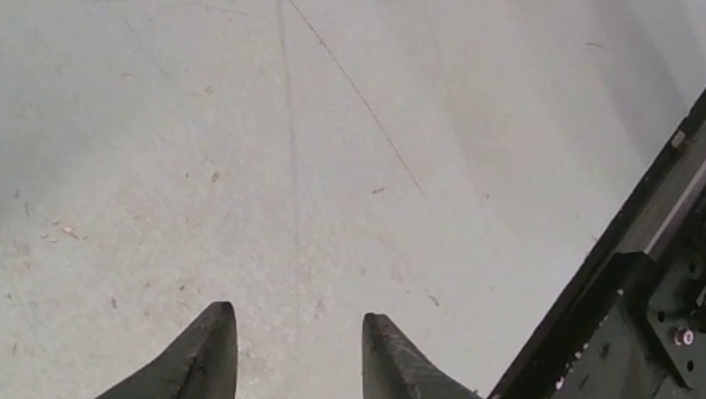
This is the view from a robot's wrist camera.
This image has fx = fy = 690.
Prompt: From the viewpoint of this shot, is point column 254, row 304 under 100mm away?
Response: No.

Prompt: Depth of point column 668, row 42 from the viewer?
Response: I'd say 428mm.

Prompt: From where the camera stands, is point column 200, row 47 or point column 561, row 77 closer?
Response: The closer one is point column 200, row 47.

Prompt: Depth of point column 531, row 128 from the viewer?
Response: Estimated at 358mm.

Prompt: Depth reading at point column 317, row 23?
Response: 292mm from the camera.

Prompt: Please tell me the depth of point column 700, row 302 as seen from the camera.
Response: The camera is 409mm from point column 700, row 302.

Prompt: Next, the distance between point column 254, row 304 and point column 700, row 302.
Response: That's roughly 280mm.

